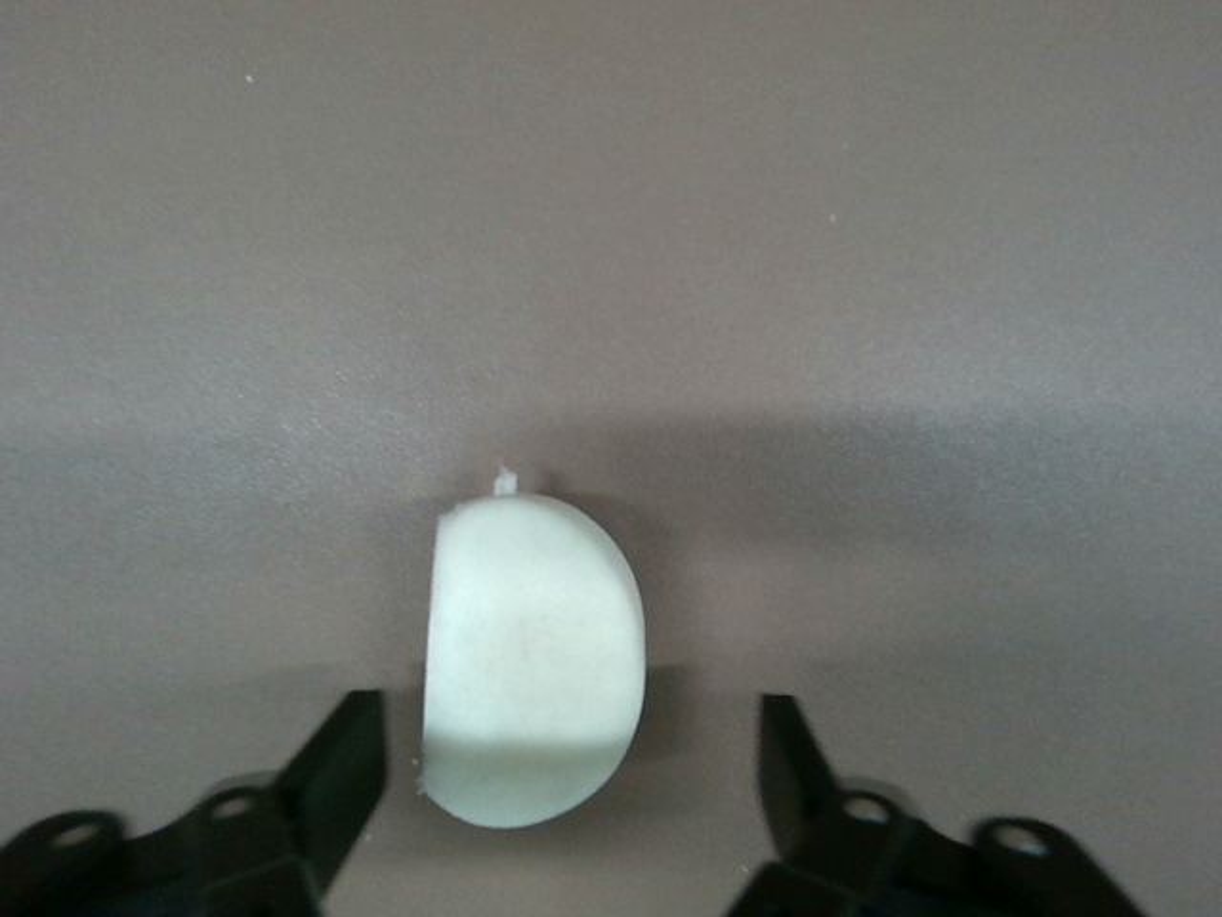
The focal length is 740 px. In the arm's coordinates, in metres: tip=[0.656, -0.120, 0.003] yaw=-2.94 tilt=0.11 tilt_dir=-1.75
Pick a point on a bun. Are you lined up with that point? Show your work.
Bun: pixel (533, 658)
Going straight down, the gripper lands at: (570, 746)
Error right in the image ≈ -0.006 m
Error up in the image ≈ 0.026 m
Image right, in the arm's axes = (cos(yaw), sin(yaw)) = (cos(-2.94), sin(-2.94)) = (-0.980, -0.200)
Image up, in the arm's axes = (-sin(yaw), cos(yaw)) = (0.200, -0.980)
Move = error right × image right + error up × image up = -0.006 × (-0.980, -0.200) + 0.026 × (0.200, -0.980) = (0.011, -0.024) m
Goal = tip + move = (0.656, -0.120) + (0.011, -0.024) = (0.667, -0.144) m
Length of the move = √(0.011² + (-0.024)²) = 0.026 m
Lined up (within 0.02 m)? 0.026 ≥ 0.02, so no
